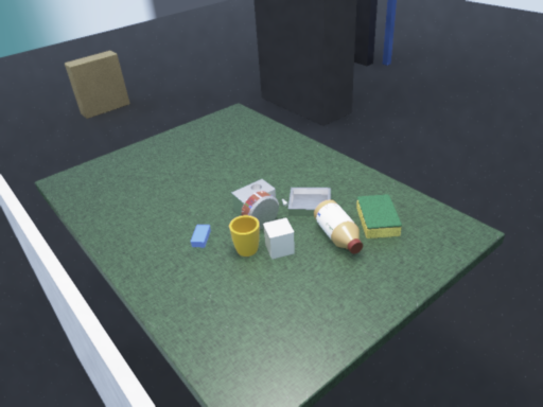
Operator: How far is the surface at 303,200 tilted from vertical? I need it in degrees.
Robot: 90°
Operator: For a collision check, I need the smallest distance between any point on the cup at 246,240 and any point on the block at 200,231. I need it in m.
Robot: 0.069 meters
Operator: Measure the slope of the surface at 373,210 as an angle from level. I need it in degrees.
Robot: 0°
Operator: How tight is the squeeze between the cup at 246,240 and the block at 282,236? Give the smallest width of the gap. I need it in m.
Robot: 0.011 meters
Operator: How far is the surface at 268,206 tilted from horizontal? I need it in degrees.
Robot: 90°
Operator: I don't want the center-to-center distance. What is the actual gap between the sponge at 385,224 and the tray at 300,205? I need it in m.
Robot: 0.062 meters
